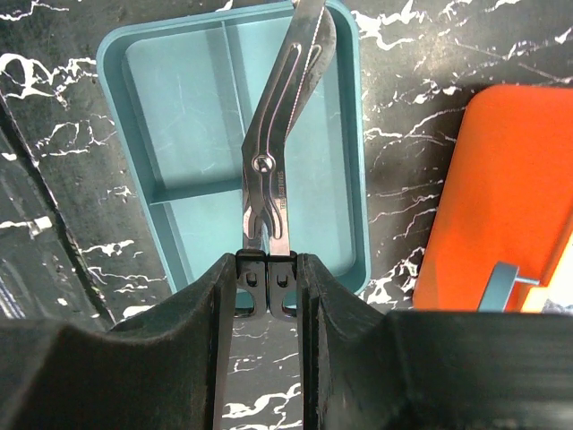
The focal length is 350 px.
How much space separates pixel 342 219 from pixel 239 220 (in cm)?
8.4

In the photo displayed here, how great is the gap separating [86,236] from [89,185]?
0.143 ft

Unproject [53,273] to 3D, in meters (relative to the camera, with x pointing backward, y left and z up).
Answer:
(-0.292, 0.196, -0.046)

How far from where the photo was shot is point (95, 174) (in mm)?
259

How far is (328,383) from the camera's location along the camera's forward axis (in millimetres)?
66

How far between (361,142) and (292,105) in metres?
0.132

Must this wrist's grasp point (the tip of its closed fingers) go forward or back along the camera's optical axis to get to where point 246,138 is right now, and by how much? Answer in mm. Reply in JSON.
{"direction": "back", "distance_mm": 30}

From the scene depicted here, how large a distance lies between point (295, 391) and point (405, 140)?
27.5cm

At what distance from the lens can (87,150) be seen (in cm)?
25.1

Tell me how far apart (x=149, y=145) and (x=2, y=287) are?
0.602 ft

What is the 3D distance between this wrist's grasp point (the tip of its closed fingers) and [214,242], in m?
0.149

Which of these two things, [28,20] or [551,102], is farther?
[28,20]

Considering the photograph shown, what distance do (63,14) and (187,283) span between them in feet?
0.683

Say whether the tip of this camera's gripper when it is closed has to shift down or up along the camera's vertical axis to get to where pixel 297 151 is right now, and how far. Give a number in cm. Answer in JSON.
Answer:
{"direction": "up", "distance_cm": 6.6}

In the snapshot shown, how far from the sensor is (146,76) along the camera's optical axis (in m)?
0.233

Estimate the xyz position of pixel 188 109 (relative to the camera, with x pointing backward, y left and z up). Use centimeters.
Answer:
(-24.4, 6.9, 7.5)

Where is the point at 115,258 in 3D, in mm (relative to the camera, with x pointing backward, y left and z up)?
(-289, 141, -33)

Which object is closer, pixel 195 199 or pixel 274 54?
pixel 274 54

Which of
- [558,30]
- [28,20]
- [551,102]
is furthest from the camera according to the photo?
[558,30]

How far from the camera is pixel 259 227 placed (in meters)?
0.136

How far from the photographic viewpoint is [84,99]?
0.237 meters

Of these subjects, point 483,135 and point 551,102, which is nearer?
point 551,102

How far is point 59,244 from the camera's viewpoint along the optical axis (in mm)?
282

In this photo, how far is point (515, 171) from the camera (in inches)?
7.92

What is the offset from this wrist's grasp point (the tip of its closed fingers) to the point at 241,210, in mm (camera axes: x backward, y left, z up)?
(-130, 28, 23)

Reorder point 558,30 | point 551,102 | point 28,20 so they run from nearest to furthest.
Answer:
1. point 551,102
2. point 28,20
3. point 558,30

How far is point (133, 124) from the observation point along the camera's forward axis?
9.39 inches
